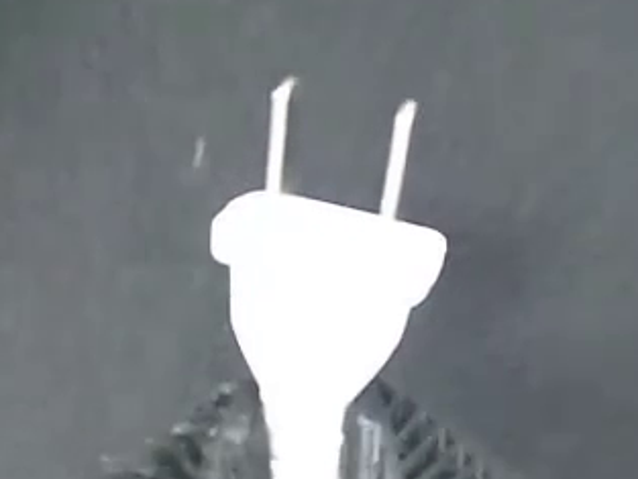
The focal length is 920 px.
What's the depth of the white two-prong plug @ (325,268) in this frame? 0.122 meters or so.
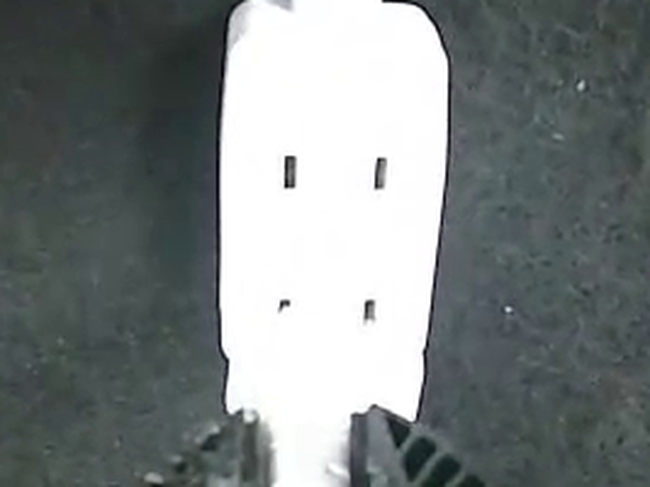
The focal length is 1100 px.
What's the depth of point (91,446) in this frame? 0.178 meters or so.
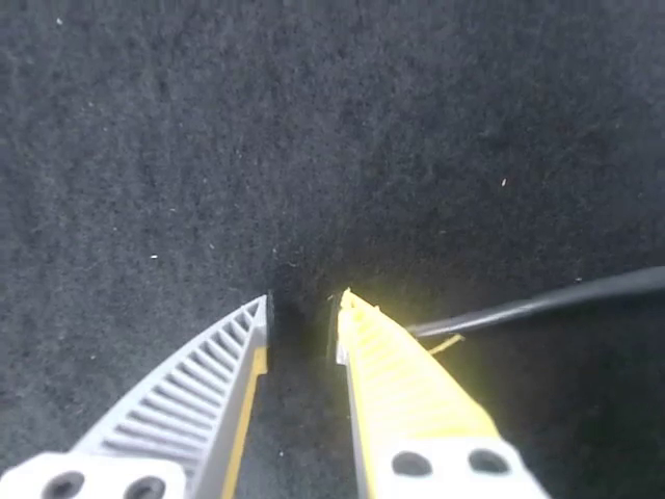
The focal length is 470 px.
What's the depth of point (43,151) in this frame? 0.119 meters or so.
